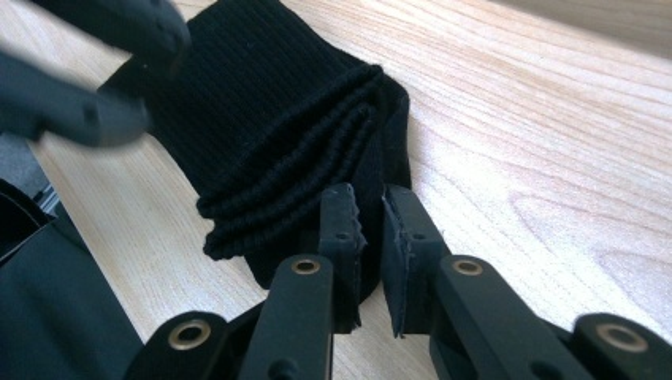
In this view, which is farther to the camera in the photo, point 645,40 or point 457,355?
point 645,40

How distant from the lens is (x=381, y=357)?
0.111 metres

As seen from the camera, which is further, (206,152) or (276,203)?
(206,152)

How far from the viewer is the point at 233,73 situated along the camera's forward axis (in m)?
0.137

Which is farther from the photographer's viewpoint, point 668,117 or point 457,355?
point 668,117

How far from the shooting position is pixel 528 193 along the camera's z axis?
0.369 ft

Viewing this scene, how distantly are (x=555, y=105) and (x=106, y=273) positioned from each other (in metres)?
0.201

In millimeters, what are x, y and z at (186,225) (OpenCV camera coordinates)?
(-67, 16, 155)

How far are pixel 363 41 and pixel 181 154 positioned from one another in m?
0.094

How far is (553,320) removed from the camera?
0.325ft

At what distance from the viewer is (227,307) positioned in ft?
0.441

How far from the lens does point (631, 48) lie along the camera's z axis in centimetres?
11.7

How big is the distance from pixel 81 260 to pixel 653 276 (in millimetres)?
299

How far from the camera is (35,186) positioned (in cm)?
100.1

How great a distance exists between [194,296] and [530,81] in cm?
15.5

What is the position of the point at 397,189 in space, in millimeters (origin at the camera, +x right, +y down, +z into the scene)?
(17, 0, 94)

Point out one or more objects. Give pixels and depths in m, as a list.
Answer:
- black ribbed sock (278, 149): 0.119 m

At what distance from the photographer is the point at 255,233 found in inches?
4.11
